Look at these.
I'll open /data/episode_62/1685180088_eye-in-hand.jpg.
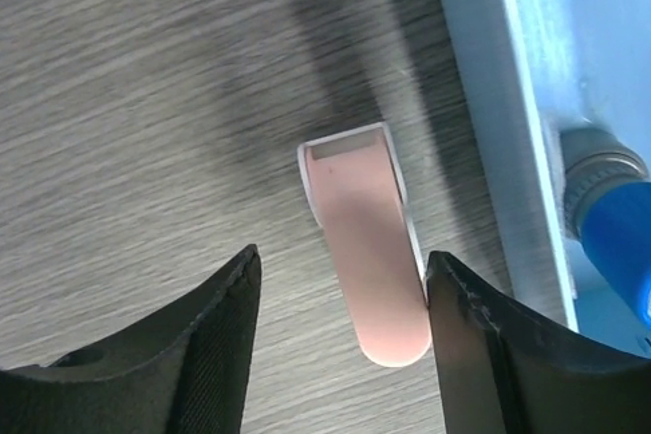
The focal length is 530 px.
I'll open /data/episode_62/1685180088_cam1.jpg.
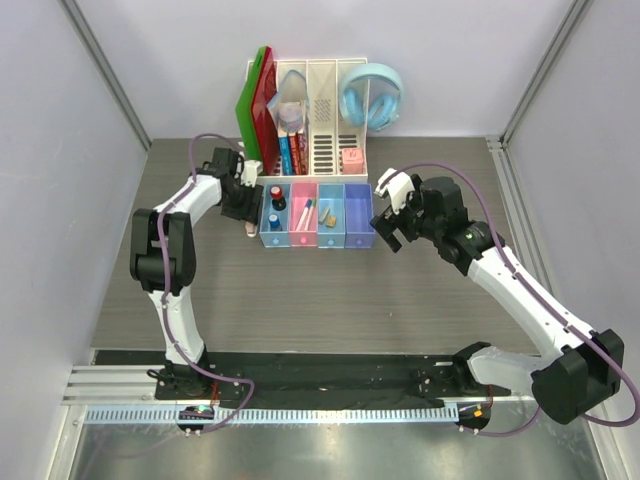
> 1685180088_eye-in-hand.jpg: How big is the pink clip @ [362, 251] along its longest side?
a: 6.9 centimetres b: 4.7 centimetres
a: 6.9 centimetres
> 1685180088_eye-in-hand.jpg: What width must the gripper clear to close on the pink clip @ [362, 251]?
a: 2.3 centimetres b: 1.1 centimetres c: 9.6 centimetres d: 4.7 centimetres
a: 2.3 centimetres
